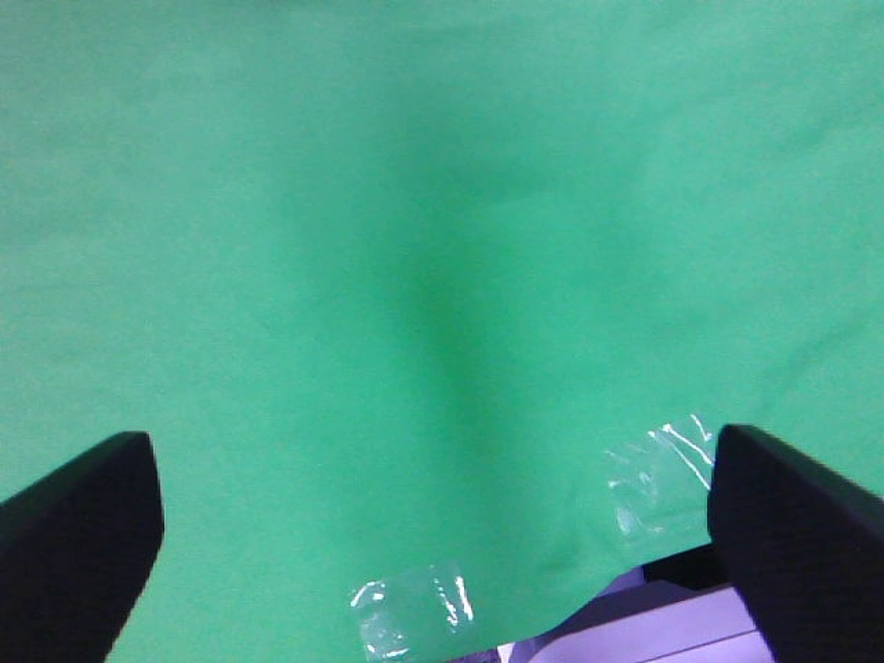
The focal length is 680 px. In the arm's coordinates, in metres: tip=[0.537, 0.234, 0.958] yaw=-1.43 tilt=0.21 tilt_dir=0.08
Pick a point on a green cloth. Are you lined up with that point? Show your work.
Green cloth: pixel (397, 258)
Spot straight below the gripper: (425, 295)
Offset right in the image: about -0.015 m
Offset up in the image: about 0.018 m
Image right, in the arm's axes = (cos(yaw), sin(yaw)) = (cos(-1.43), sin(-1.43)) = (0.140, -0.990)
Image up, in the arm's axes = (-sin(yaw), cos(yaw)) = (0.990, 0.140)
Move = offset right * image right + offset up * image up = -0.015 * (0.140, -0.990) + 0.018 * (0.990, 0.140) = (0.016, 0.017) m
Target = tip + move = (0.537, 0.234) + (0.016, 0.017) = (0.553, 0.251) m
Length of the move = sqrt(0.016^2 + 0.017^2) = 0.023 m
Lined up (within 0.02 m)? 0.023 >= 0.02, so no
